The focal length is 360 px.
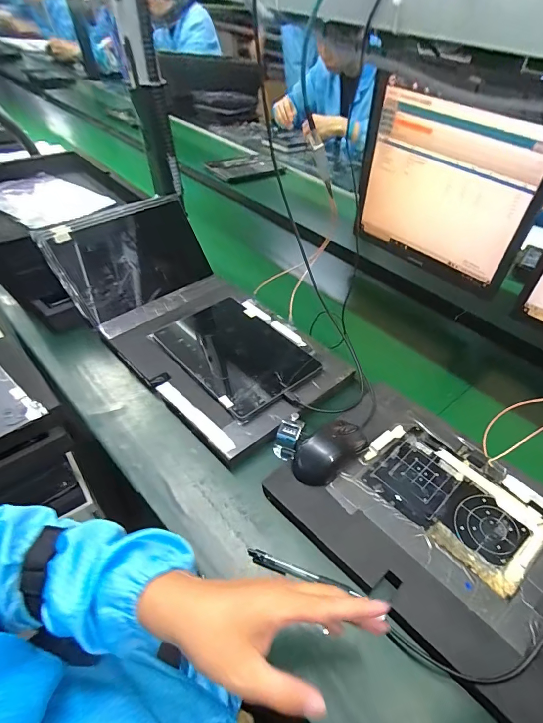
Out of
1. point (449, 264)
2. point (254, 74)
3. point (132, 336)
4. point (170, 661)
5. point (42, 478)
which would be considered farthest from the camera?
point (254, 74)

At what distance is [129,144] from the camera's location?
1.566 metres

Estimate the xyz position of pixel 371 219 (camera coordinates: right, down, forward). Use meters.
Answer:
(0.231, -0.304, 0.866)

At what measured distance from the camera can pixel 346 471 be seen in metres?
0.449

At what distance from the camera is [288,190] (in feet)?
3.805

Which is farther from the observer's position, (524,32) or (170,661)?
(170,661)

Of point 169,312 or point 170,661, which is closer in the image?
point 170,661

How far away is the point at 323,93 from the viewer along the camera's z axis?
152.3 centimetres

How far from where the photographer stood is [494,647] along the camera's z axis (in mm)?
292

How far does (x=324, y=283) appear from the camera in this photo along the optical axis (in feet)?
3.153

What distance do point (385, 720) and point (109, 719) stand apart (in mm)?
256

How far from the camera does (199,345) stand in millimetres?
616

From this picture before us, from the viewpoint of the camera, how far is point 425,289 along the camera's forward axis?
0.825 meters

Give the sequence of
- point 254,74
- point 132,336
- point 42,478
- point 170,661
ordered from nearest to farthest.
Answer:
point 170,661, point 42,478, point 132,336, point 254,74

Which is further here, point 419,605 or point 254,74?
point 254,74

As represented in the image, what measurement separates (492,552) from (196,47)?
226.4cm

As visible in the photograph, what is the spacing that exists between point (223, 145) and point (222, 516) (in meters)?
1.477

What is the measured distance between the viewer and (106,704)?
300mm

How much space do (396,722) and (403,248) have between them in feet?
2.715

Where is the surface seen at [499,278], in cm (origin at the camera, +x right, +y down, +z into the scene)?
(44.2, -15.1, 69.3)

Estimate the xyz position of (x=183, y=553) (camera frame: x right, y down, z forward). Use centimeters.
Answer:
(-8.1, 18.2, 32.2)

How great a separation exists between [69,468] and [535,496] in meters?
0.658

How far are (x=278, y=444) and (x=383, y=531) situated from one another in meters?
0.188
